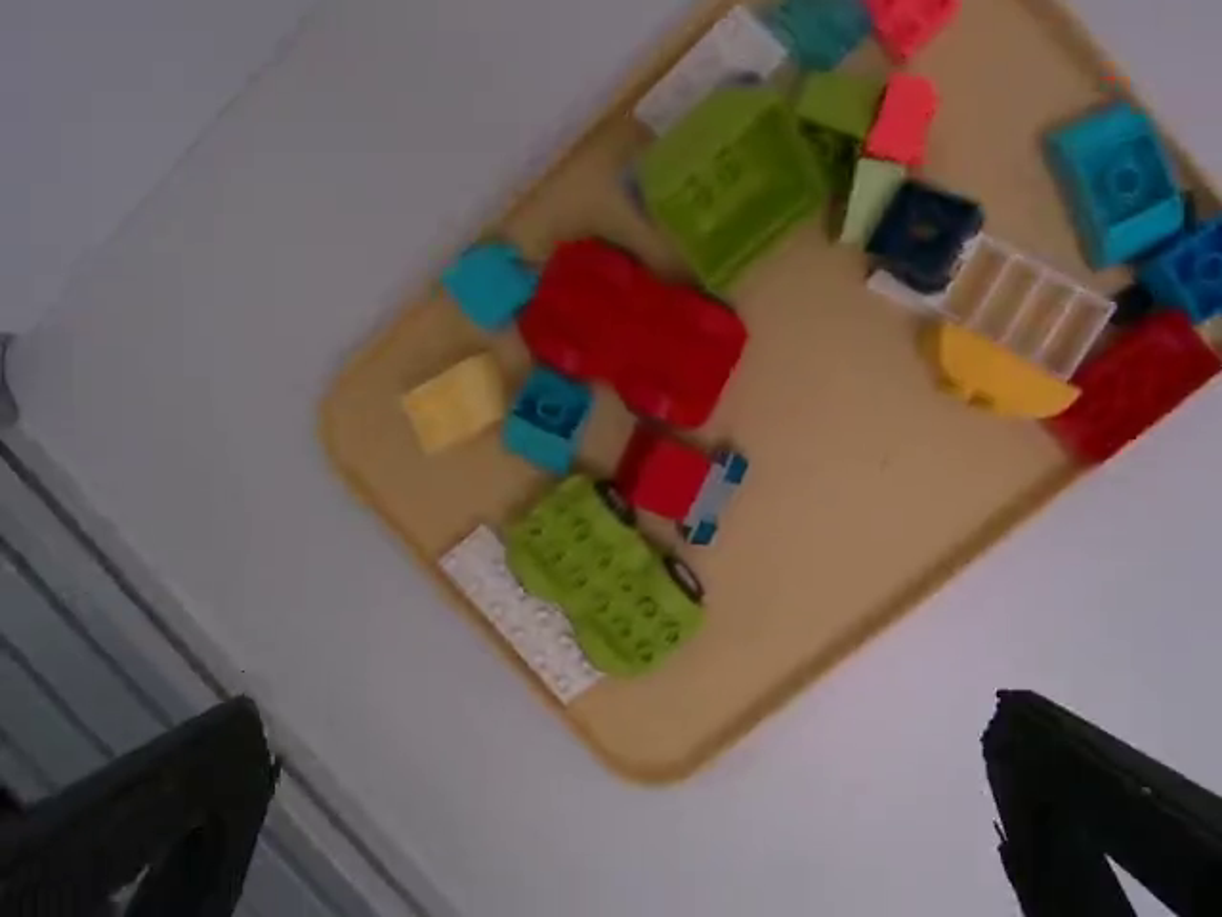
Test: the yellow block at (453, 404) width greater than 3 centimetres? (yes/no) Answer: Yes.
